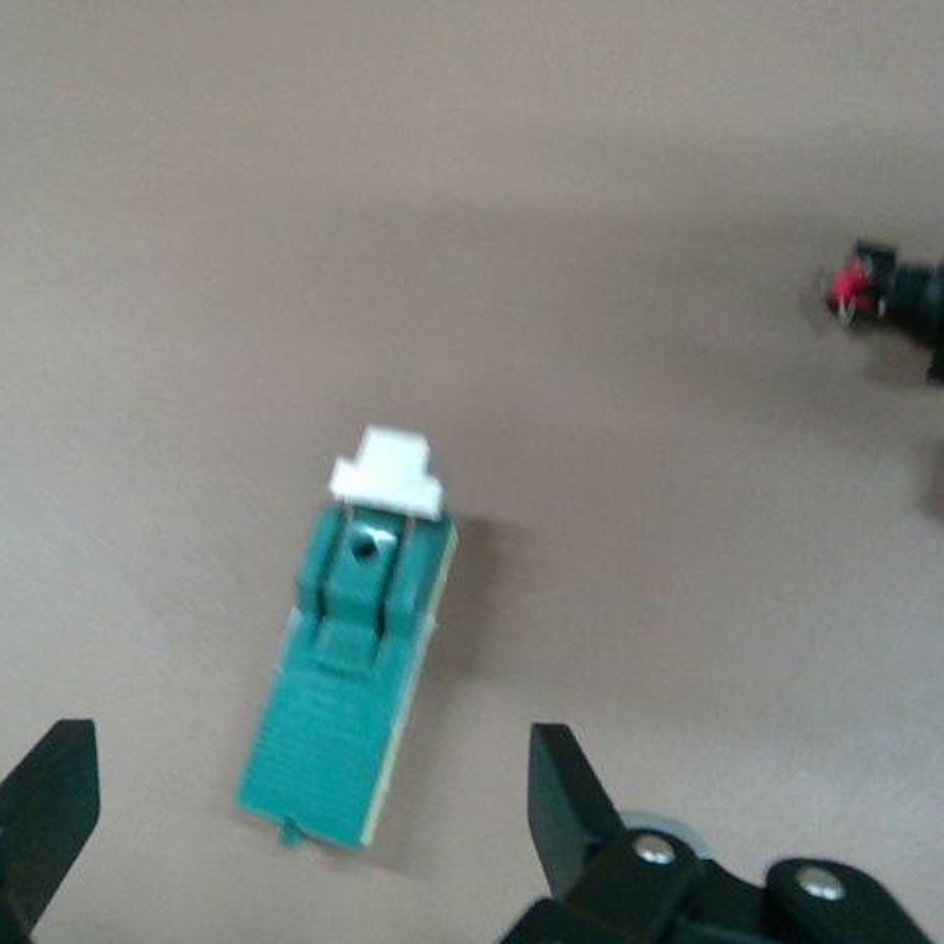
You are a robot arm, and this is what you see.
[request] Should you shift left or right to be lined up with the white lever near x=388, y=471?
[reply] right
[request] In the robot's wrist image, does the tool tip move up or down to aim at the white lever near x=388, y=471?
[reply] up
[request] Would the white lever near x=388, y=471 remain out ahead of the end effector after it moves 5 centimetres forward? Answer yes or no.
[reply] yes
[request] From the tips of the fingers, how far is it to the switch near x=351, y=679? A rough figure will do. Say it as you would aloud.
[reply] nine centimetres
